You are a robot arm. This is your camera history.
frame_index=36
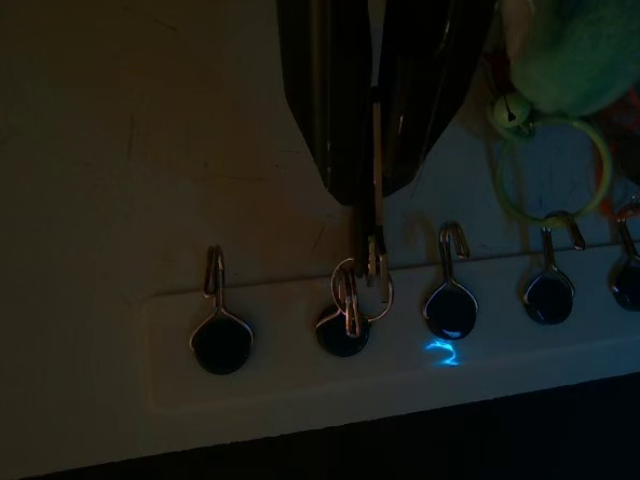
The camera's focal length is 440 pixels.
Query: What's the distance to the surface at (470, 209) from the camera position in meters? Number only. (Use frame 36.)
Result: 0.15
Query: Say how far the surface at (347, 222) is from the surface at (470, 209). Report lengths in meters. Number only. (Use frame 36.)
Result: 0.04
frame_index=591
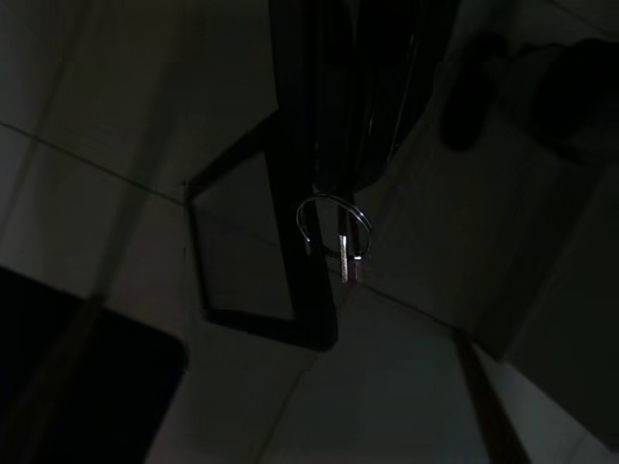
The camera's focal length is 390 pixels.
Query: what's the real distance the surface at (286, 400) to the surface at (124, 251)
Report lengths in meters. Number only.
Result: 0.39
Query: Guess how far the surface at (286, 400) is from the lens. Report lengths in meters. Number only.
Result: 0.71
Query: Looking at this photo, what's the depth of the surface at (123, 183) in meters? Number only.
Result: 0.67
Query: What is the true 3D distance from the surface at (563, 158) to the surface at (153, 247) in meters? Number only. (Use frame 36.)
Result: 0.14
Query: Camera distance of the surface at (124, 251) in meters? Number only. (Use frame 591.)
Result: 0.68
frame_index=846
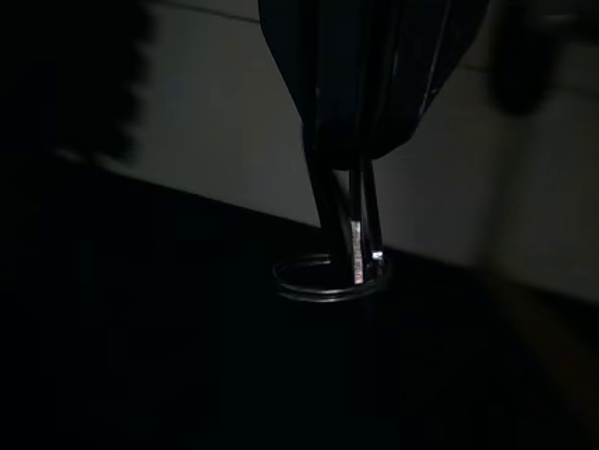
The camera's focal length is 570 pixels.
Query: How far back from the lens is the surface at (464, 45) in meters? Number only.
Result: 0.08
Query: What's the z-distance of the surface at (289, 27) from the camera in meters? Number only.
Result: 0.08
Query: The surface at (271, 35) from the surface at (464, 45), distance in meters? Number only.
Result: 0.03
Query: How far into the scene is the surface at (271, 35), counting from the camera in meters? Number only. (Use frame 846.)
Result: 0.09
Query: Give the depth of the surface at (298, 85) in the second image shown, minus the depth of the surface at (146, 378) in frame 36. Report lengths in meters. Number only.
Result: -0.07
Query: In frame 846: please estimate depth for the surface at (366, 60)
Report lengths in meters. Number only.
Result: 0.07
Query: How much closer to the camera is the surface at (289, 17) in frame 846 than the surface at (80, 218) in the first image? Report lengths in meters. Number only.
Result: 0.05
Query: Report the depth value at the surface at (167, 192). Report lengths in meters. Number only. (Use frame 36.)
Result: 0.14
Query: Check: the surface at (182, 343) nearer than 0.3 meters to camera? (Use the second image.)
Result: No
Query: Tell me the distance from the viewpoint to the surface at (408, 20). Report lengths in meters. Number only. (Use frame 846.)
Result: 0.07
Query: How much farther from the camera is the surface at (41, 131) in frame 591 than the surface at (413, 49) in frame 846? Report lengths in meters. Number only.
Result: 0.59
